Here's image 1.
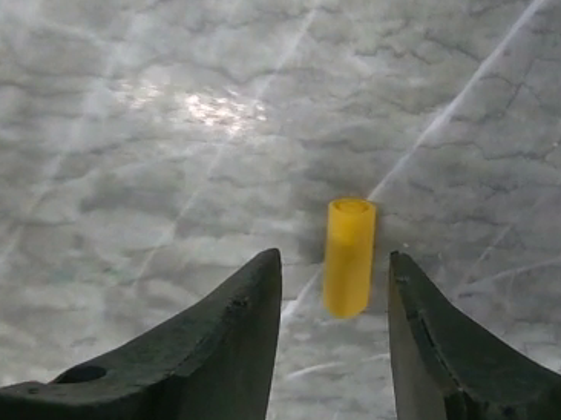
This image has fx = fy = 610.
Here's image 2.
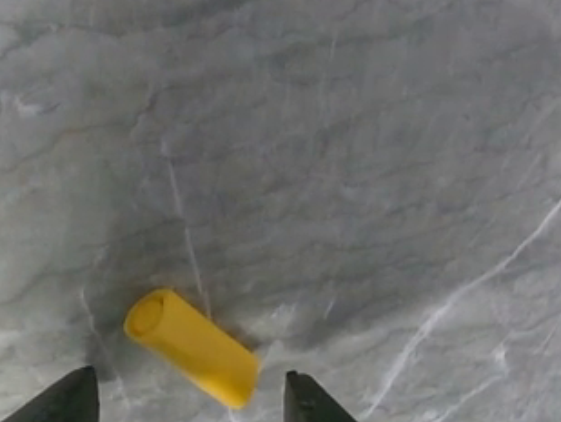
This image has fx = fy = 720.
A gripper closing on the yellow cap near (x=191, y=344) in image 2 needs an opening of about 12 mm.
